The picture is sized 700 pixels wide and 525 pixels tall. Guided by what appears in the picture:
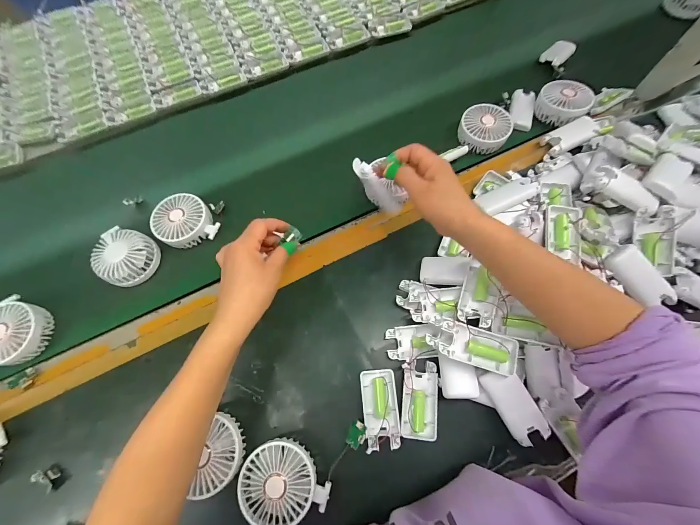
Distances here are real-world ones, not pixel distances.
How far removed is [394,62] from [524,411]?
0.670m

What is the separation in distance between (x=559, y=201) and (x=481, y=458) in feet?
1.245

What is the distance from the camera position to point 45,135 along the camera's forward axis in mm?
566

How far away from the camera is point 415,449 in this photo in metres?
0.411

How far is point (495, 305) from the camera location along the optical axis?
380mm

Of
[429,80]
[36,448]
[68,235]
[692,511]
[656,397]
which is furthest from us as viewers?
[429,80]

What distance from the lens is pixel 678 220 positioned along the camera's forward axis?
37.6 centimetres

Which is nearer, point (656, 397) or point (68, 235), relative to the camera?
point (656, 397)

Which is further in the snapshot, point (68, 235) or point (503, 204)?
point (68, 235)

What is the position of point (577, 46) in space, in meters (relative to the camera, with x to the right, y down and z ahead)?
(0.454, -0.431, 0.592)

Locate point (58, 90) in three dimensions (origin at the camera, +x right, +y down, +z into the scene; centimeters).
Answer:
(-59.3, -35.0, 60.4)

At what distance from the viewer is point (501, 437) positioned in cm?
37.6

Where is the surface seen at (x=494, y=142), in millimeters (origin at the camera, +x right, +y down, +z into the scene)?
(247, -205, 509)

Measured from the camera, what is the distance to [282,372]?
0.424 metres

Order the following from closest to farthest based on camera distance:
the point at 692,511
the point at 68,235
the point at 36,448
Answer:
the point at 692,511 → the point at 36,448 → the point at 68,235

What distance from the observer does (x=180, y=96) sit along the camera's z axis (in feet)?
1.958

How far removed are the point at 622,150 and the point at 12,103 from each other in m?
1.081

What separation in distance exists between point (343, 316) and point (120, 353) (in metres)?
0.327

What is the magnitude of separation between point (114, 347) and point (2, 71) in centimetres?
67.9

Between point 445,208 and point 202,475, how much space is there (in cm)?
41.3

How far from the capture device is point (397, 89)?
2.044 feet

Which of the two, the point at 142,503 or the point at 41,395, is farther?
the point at 41,395

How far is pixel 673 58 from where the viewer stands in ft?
1.556
